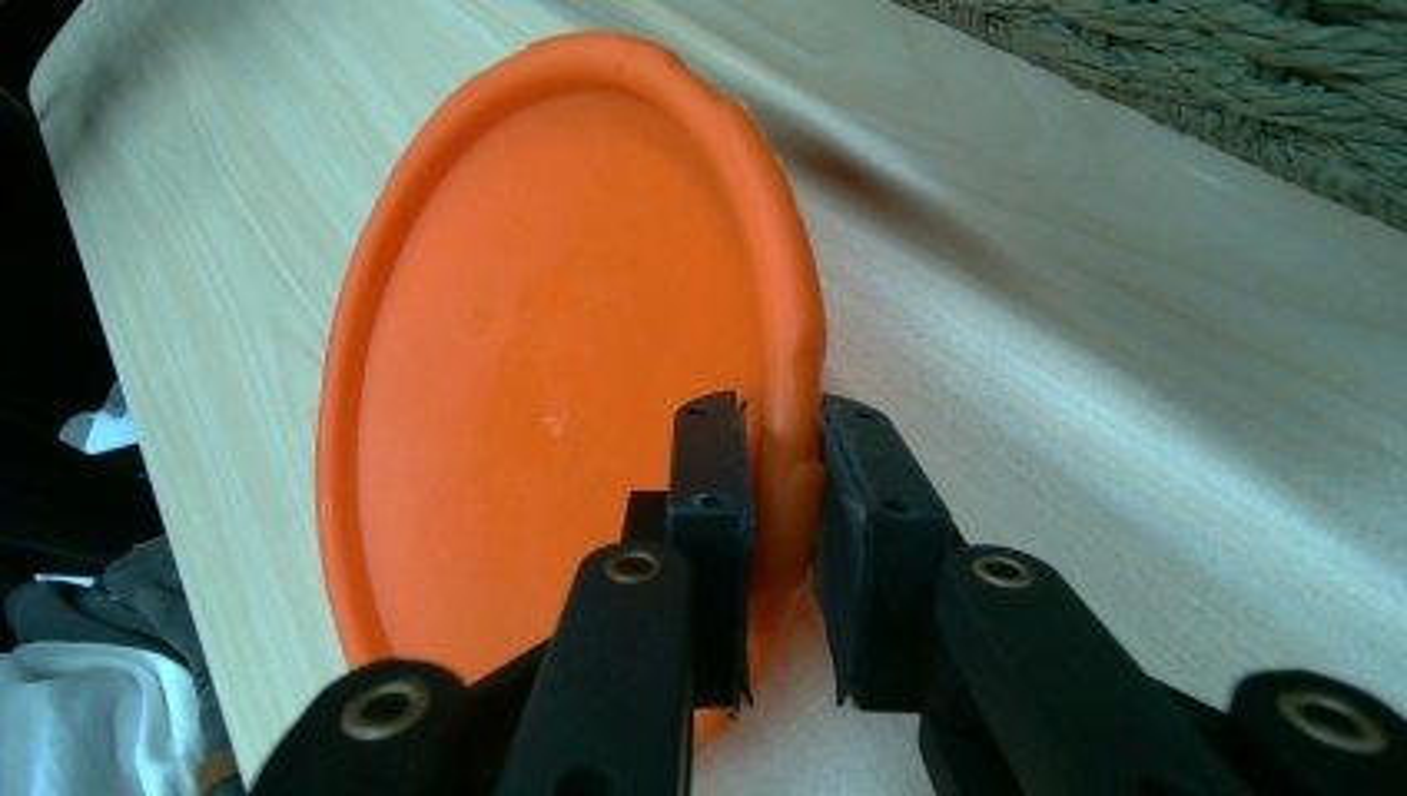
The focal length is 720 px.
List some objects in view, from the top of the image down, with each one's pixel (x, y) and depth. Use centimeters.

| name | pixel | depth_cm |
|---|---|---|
| woven straw basket | [1312, 94] | 9.9 |
| gray cloth | [141, 598] | 34.4 |
| white cloth | [74, 718] | 31.0 |

